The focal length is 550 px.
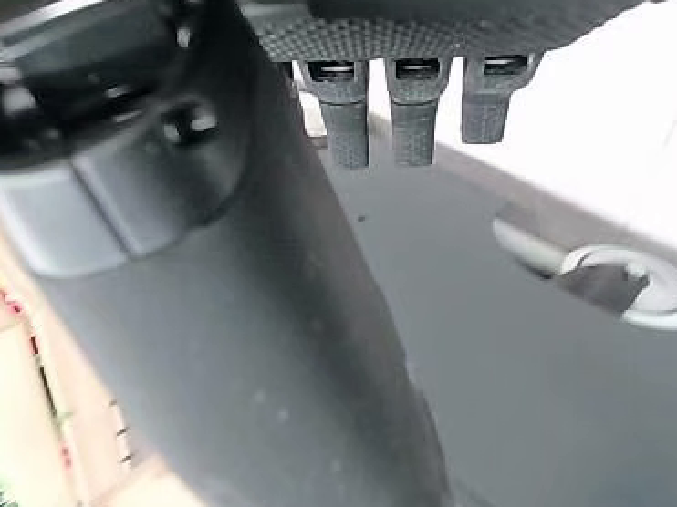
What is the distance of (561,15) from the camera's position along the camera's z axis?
6.5 centimetres

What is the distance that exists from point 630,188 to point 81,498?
0.753 metres

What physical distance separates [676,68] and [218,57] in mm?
555

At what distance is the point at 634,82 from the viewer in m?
0.511

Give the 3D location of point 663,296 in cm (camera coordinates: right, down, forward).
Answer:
(32.8, 4.3, 55.3)

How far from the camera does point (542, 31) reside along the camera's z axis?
0.072 meters

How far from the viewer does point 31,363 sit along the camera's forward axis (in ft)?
1.883

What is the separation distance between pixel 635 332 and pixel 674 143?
18.3 centimetres

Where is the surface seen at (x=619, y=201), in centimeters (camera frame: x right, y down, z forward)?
(29.2, -5.5, 56.5)

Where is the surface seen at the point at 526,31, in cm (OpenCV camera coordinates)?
(2.5, -3.0, 7.2)

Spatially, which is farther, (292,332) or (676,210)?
(676,210)

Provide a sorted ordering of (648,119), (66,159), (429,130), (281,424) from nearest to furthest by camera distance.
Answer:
1. (66,159)
2. (281,424)
3. (429,130)
4. (648,119)

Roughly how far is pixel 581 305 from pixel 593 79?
0.224 meters

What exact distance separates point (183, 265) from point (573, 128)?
58.8 cm

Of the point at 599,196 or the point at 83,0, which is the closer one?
the point at 83,0

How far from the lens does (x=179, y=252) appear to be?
55mm

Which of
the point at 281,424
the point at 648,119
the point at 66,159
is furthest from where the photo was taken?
the point at 648,119

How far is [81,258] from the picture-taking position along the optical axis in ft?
0.176

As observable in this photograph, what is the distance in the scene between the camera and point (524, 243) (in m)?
0.599

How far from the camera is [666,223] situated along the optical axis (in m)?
0.544

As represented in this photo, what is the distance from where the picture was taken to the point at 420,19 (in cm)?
6.6

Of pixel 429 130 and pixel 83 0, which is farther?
pixel 429 130
